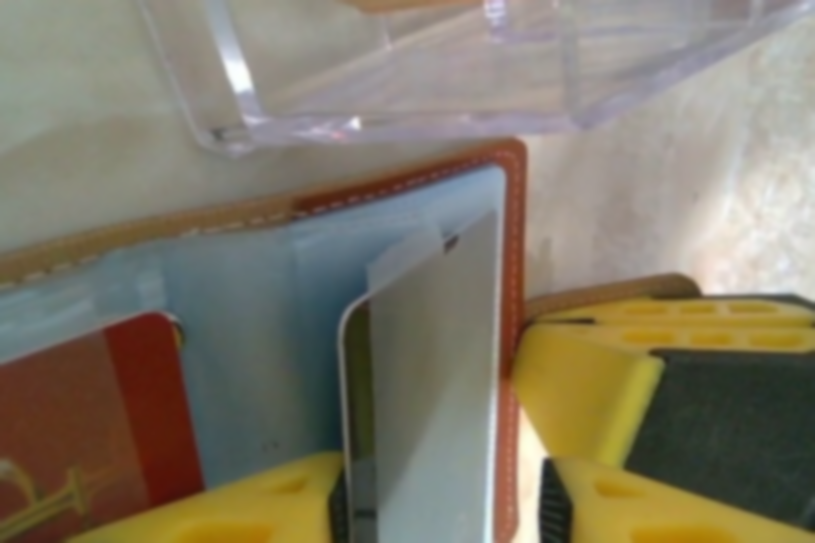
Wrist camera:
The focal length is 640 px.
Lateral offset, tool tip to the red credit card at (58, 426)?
4.3 centimetres to the left
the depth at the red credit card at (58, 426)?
6.7 centimetres
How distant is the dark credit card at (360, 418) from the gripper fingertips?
1.7 centimetres
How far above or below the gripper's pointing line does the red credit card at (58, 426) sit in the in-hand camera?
2.6 centimetres up
